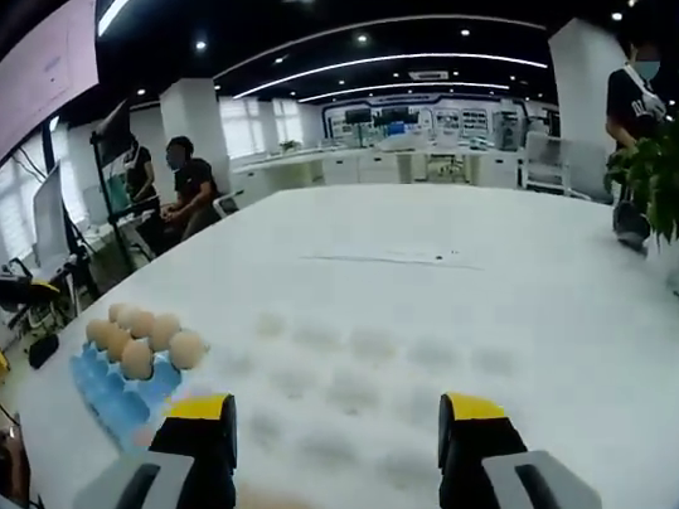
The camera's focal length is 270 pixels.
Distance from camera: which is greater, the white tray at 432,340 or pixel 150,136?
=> pixel 150,136
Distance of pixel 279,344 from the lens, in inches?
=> 9.1 inches
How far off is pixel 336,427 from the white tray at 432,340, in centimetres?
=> 13.2 centimetres
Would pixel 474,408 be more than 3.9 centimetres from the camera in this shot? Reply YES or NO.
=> YES
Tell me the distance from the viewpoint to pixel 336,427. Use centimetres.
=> 15.0 centimetres
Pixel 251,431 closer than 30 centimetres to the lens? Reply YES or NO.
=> YES
